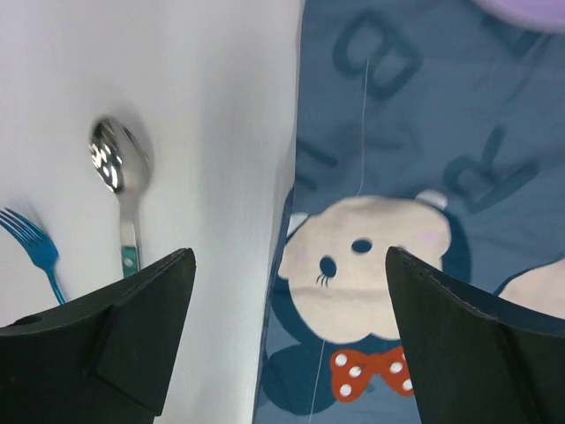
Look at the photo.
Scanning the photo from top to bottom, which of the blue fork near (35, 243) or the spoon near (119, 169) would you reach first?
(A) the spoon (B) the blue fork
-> A
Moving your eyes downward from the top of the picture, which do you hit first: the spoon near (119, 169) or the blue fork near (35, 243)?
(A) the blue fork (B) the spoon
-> B
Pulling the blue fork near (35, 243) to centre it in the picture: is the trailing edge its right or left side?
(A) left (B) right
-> A
